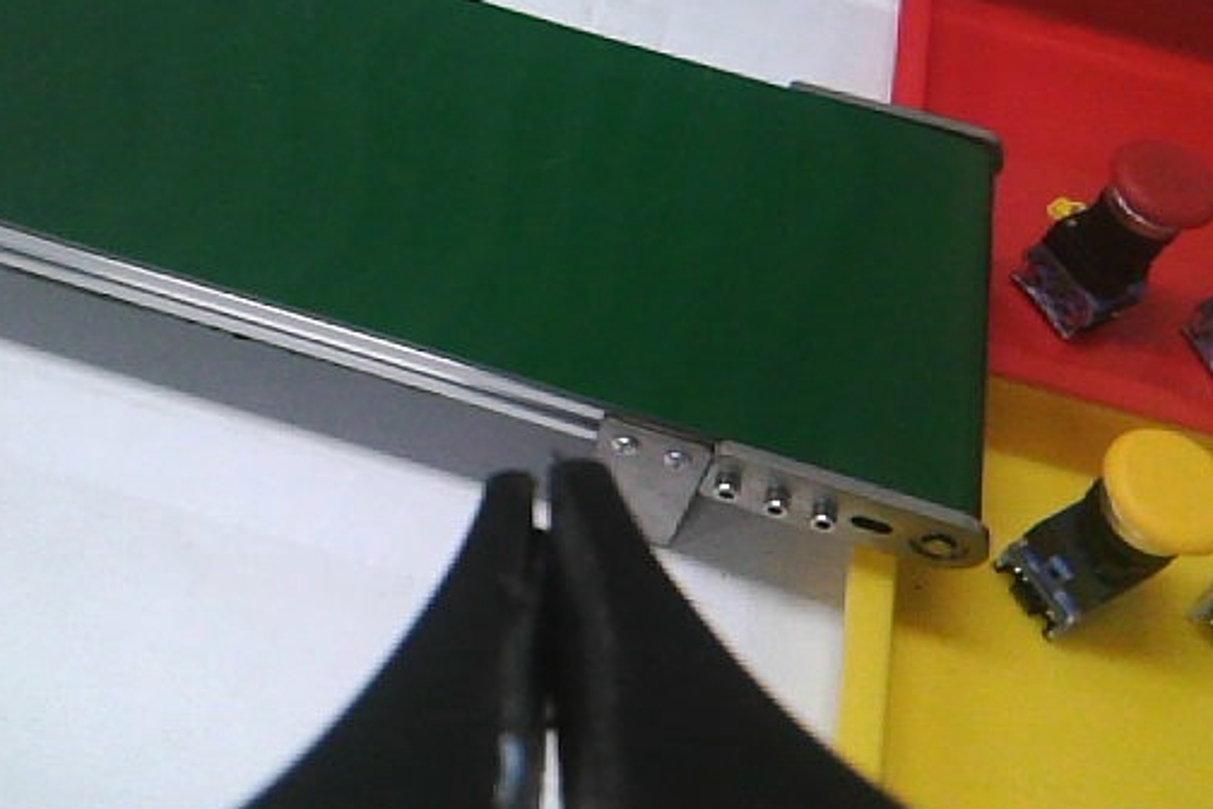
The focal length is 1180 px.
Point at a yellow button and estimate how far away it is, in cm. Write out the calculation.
Pixel: (1168, 492)
Endpoints: (1170, 432), (1170, 554)
Apparent span = 554 − 432 = 122 px
Actual span ≈ 3.5 cm
Distance from the camera = focal length × actual span ÷ apparent span = 1180 × 3.5 ÷ 122 = 33.9 cm
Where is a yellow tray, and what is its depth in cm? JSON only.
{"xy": [1127, 728], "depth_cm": 37.1}
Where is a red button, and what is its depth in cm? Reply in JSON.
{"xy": [1163, 181], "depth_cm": 40.8}
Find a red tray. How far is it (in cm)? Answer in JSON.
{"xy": [1079, 49], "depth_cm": 56.1}
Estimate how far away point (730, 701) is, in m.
0.073
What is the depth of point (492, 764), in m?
0.067
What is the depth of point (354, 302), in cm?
35.3
